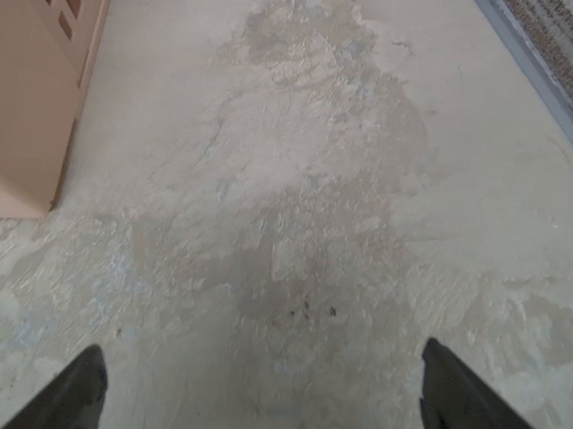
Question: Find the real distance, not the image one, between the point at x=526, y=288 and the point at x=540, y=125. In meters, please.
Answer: 0.096 m

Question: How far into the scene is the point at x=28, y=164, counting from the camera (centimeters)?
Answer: 14.3 cm

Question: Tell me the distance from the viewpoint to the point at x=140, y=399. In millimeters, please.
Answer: 151 mm

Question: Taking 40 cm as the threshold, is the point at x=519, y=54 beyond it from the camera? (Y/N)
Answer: N

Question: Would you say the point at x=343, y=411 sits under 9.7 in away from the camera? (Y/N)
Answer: Y

